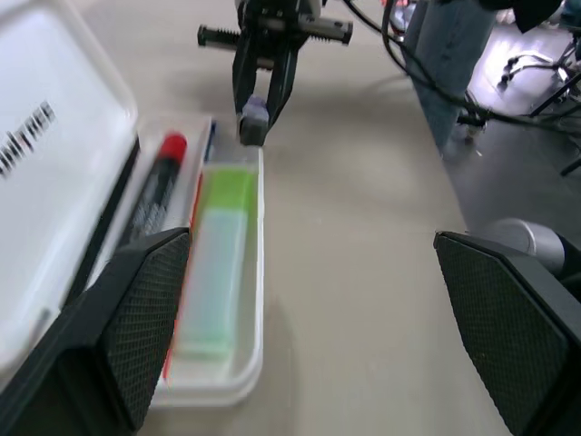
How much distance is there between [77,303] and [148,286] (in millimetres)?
13

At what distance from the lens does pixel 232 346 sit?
16.8 centimetres

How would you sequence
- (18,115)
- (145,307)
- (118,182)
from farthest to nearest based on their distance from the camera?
(118,182) > (18,115) > (145,307)

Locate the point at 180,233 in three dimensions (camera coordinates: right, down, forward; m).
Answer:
(-0.030, 0.004, 0.098)

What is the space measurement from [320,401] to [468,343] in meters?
0.100

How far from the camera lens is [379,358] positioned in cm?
18.0

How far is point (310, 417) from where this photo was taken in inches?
6.21

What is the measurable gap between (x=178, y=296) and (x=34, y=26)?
16.1 cm

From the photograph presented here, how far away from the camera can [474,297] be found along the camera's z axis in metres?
0.083

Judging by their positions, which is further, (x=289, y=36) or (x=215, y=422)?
(x=289, y=36)

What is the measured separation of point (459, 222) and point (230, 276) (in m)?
0.175

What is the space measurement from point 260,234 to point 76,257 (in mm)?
98

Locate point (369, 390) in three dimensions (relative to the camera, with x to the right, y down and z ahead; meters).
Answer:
(0.038, 0.081, 0.168)

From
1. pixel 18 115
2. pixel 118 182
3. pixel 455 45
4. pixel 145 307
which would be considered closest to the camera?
pixel 145 307

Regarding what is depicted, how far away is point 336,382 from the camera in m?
0.170

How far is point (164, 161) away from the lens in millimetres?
240

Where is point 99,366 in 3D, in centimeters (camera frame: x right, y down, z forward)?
(-3.0, 2.4, 5.7)

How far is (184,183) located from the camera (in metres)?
0.242

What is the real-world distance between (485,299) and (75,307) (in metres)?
0.082

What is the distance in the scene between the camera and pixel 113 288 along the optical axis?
64mm

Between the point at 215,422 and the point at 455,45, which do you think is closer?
the point at 215,422

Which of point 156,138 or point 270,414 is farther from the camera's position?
point 156,138

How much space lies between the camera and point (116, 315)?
0.197ft
